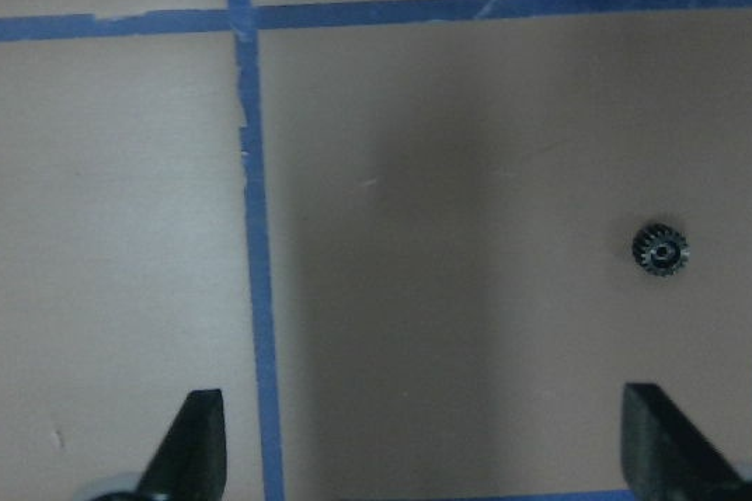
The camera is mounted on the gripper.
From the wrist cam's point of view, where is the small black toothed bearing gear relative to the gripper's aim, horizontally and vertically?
right by 117 mm, then up by 6 mm
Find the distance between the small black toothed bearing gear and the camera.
292 mm
